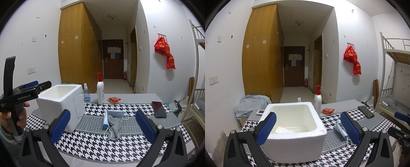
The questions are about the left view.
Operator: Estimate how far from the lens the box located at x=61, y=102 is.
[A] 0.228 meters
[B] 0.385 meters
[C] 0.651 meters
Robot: [A]
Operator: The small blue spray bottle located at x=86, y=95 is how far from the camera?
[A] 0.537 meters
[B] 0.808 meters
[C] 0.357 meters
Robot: [A]
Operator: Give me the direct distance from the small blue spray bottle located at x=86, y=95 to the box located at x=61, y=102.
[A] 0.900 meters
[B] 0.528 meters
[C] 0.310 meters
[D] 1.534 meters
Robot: [C]
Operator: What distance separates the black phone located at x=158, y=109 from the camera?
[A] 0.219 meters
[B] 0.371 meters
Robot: [B]
